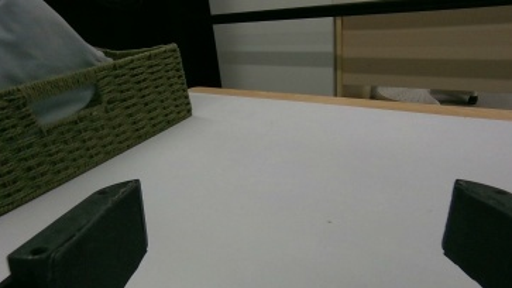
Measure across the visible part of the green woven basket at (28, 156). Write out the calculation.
Actual size: about 11.3 cm
Edge pixels: (43, 81), (87, 168)
Size in the image = sqrt((87 - 43)^2 + (168 - 81)^2) = 97 px
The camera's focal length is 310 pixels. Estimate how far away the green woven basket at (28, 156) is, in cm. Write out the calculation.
Depth = focal length * actual size / size in the image = 310 * 11.3 / 97 = 36.1 cm
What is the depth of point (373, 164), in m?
0.333
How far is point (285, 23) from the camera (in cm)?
158.2
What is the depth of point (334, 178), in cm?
31.8
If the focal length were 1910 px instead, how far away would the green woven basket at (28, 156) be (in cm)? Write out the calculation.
Depth = focal length * actual size / size in the image = 1910 * 11.3 / 97 = 222.5 cm
